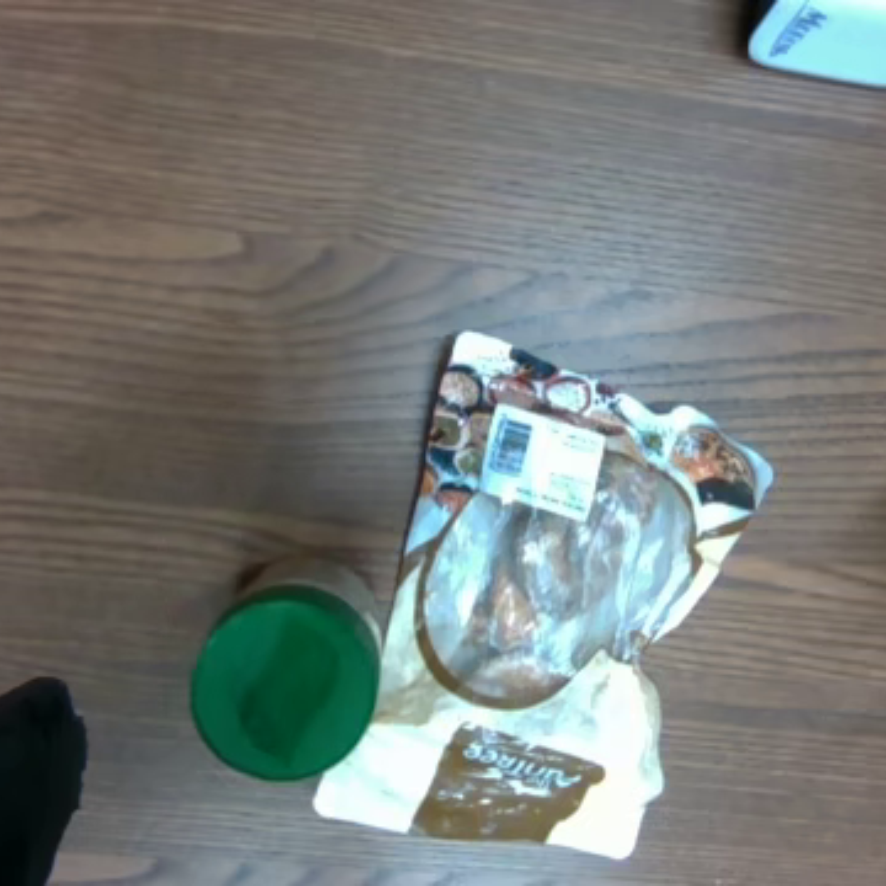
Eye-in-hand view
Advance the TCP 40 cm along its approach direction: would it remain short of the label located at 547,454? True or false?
false

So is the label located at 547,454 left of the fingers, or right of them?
right

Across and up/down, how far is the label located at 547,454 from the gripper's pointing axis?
right by 3.0 cm, then down by 8.3 cm

